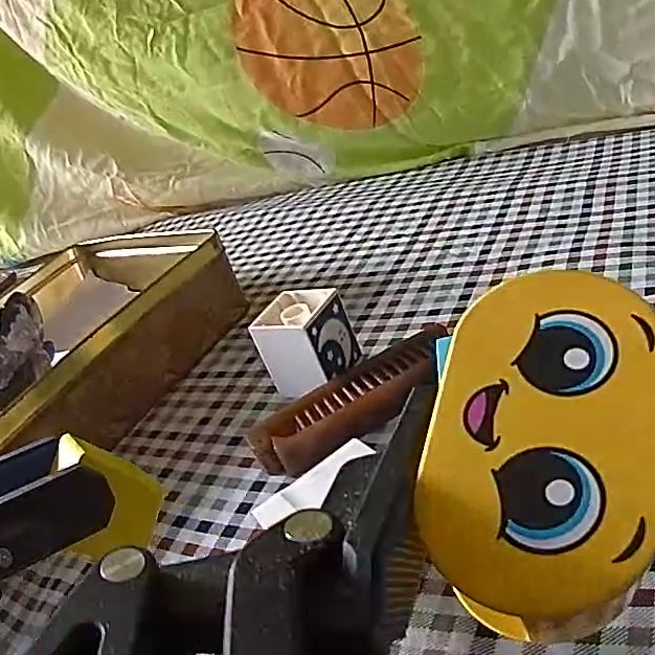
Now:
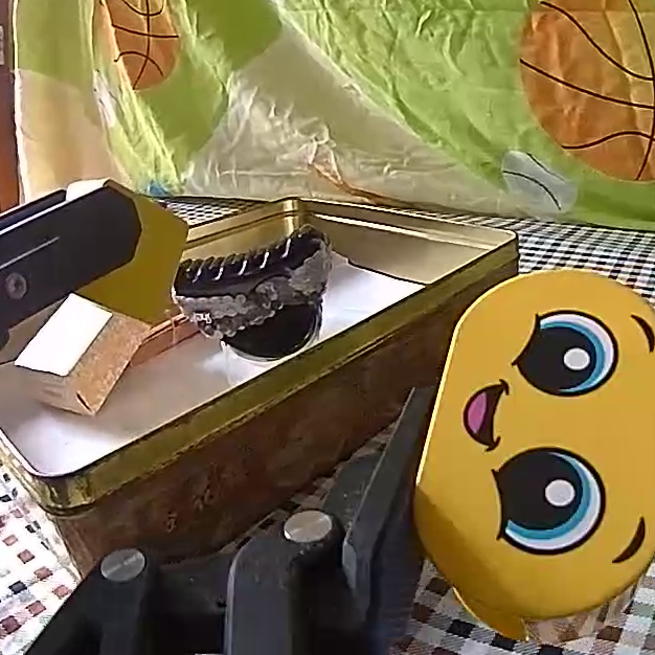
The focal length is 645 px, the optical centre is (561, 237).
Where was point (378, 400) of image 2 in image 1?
[95, 425]
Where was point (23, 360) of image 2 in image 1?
out of view
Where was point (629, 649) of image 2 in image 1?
hidden
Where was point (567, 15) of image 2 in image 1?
out of view
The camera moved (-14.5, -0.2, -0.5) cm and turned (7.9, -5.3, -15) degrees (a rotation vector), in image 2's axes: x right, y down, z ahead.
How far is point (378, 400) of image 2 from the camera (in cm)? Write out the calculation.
In image 1: (95, 425)
Lens distortion: too large to triangulate
Depth ≈ 25.6 cm
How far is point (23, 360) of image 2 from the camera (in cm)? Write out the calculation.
In image 1: out of view, so can't triangulate
Depth ≈ 21.5 cm
